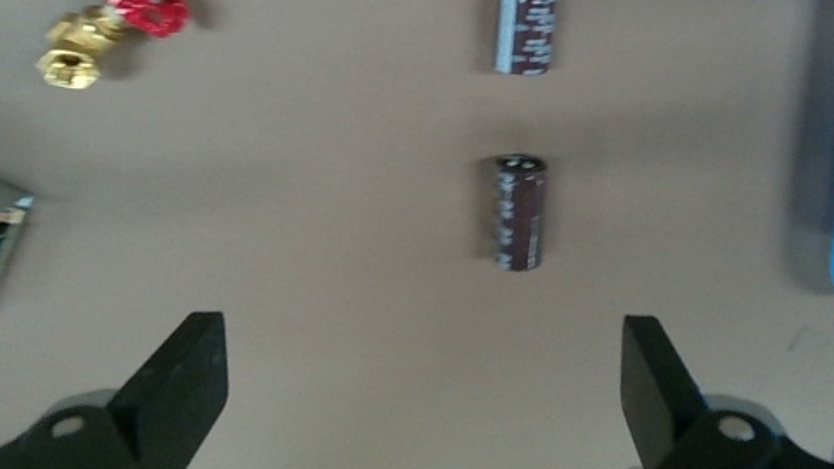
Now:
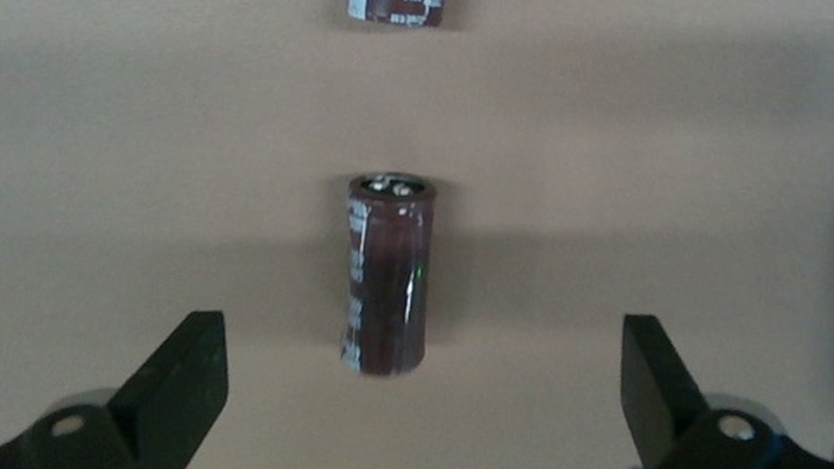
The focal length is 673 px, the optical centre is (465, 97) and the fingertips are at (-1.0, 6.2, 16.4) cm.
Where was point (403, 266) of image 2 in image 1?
[531, 208]
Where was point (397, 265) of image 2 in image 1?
[527, 208]
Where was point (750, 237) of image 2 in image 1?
[727, 177]
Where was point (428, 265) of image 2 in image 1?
[544, 206]
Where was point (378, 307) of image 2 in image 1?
[519, 232]
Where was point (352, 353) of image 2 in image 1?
[505, 259]
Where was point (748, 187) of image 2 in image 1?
[725, 147]
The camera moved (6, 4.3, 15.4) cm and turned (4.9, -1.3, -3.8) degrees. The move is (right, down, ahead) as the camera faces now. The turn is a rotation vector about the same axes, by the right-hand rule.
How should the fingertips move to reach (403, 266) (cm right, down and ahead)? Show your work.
Match in image 1: (531, 208)
Lens distortion: small
Without the rotation = (531, 208) rotated by (-4.9, 1.3, 3.8) degrees = (538, 273)
Disparity in x = 538 − 403 = 135 px
Pixels from centre = 538 − 465 = 73 px
Depth = (focal length × move right − pixels from centre × move ahead) / disparity = (673 × 6 − 73 × 15.4) / 135 = (4038 − 1124.2) / 135 = 2913.8 / 135 = 21.6 cm
Right of the camera = (x − centre x) × depth / focal length = (403 − 465) × 21.6 / 673 = -2.0 cm
Down from the camera = (y − centre y) × depth / focal length = (266 − 97) × 21.6 / 673 = 5.4 cm
Offset = (right, down, depth) − fingertips = (-2.0, 5.4, 21.6) − (-1.0, 6.2, 16.4) = (-1.0, -0.8, 5.2) cm
Would the fingertips close on that exact spot? no
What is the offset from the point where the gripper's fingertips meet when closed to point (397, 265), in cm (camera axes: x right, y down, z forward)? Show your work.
Match in image 1: (527, 208)
Lens distortion: small
Without the rotation = (527, 208) rotated by (-4.9, 1.3, 3.8) degrees = (534, 273)
Disparity in x = 534 − 397 = 137 px
Pixels from centre = 534 − 465 = 69 px
Depth = (focal length × move right − pixels from centre × move ahead) / disparity = (673 × 6 − 69 × 15.4) / 137 = (4038 − 1062.6) / 137 = 2975.4 / 137 = 21.7 cm
Right of the camera = (x − centre x) × depth / focal length = (397 − 465) × 21.7 / 673 = -2.2 cm
Down from the camera = (y − centre y) × depth / focal length = (265 − 97) × 21.7 / 673 = 5.4 cm
Offset = (right, down, depth) − fingertips = (-2.2, 5.4, 21.7) − (-1.0, 6.2, 16.4) = (-1.2, -0.8, 5.3) cm
Would the fingertips close on that exact spot? no
